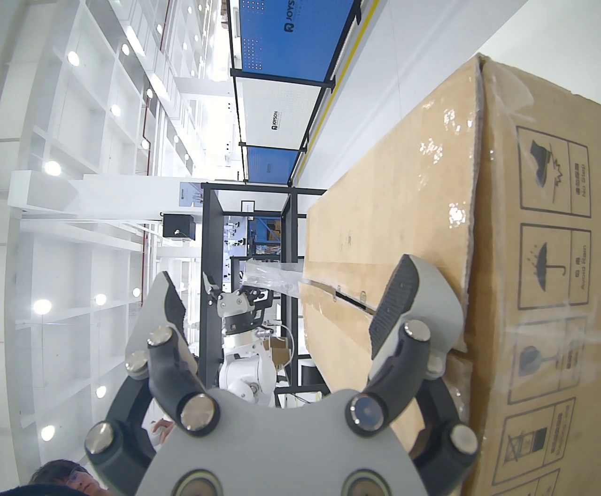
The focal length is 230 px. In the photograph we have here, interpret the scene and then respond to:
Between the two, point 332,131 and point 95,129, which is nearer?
point 332,131

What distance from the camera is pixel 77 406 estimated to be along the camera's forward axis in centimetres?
291.5

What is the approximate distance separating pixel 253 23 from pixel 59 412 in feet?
15.839

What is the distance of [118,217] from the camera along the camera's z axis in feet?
10.888

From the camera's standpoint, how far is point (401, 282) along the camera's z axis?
0.092m

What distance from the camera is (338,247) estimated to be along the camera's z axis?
0.218m

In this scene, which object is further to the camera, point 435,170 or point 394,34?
point 394,34

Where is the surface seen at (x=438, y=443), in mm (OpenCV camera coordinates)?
(41, 57, 63)

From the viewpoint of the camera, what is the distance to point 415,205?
112mm

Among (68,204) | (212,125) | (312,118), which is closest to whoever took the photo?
(312,118)

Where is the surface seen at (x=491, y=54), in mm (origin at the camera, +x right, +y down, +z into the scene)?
(214, -215, 221)

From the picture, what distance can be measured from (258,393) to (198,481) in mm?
422

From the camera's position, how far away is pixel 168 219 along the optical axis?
12.200ft

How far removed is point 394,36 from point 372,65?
0.780 ft

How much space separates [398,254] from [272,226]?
309.5 centimetres

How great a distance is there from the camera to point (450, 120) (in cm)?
9.2

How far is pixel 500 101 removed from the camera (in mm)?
79

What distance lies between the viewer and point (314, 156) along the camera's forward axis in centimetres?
258.6

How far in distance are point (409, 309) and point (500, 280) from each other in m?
0.036

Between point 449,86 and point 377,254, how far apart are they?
95mm

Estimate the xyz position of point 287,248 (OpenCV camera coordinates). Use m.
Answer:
(-0.044, 0.007, 0.955)

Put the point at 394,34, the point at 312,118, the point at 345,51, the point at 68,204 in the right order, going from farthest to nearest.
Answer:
the point at 68,204 > the point at 312,118 > the point at 345,51 > the point at 394,34

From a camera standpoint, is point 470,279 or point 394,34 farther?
point 394,34
